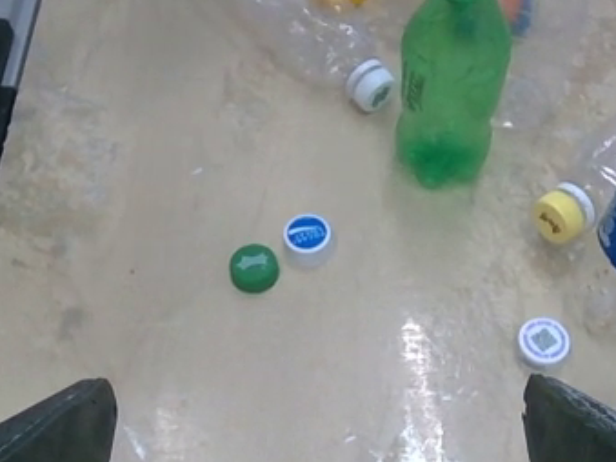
An arrow drawn on the photo from the yellow cap at pixel (560, 217) to the white cap at pixel (371, 80) points which way horizontally, right or left?
Answer: left
If this photo were printed on thin paper and held up to a light, would the green cap at pixel (255, 270) look to the right or left of the white cap at pixel (371, 80) when seen from the front?
Answer: left
If a marble started at the green bottle at pixel (457, 42) and rolled straight toward the right edge of the photo, would it cross the photo's centre line?
Answer: no
With x set to the green cap at pixel (255, 270)'s center column, would img[:, x:] contain the green bottle at pixel (457, 42)'s center?
Answer: yes
Suppose a drawer is sized exactly for the green bottle at pixel (457, 42). Could the green cap at pixel (255, 270) go in it?
Answer: yes
